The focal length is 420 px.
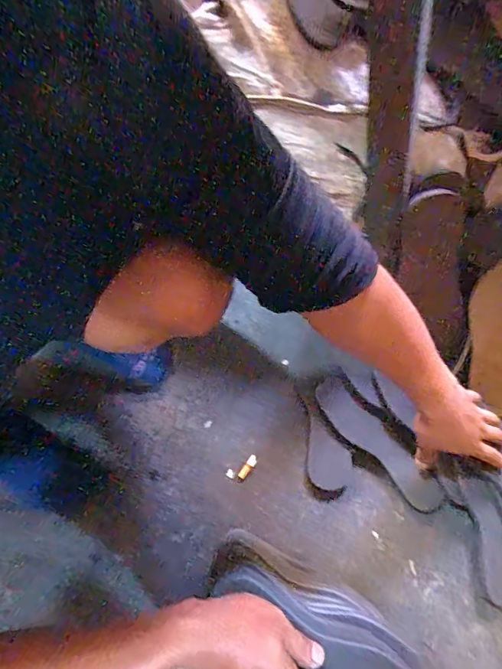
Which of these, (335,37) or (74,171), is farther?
(335,37)

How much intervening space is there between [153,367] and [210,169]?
43.0 cm

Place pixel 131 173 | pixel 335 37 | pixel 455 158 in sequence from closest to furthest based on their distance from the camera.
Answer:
pixel 131 173, pixel 335 37, pixel 455 158

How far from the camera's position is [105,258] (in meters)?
0.372

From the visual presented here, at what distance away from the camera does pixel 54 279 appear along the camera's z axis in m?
0.382

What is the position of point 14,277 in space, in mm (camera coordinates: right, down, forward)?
(-209, -51, 375)

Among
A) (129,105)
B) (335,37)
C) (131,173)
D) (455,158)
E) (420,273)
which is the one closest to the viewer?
(129,105)

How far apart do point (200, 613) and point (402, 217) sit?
19.59 inches

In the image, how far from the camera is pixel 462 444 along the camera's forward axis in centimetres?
51.5

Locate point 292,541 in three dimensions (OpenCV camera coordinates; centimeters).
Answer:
(6.0, 29.9, 61.0)

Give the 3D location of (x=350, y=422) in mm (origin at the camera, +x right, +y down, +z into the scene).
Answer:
(151, 132, 637)

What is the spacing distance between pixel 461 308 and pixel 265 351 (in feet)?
0.987

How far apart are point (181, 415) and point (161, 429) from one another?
0.121 feet

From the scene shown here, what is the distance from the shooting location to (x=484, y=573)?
0.583 meters

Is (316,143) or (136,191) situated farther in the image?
(316,143)

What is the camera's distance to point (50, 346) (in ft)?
2.083

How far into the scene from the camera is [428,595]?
0.581m

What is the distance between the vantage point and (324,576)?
0.589 metres

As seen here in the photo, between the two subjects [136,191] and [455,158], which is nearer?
[136,191]

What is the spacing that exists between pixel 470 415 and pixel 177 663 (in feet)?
1.294

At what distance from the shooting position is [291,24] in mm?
483

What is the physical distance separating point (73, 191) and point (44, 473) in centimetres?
44.3

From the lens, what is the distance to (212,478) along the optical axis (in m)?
0.646
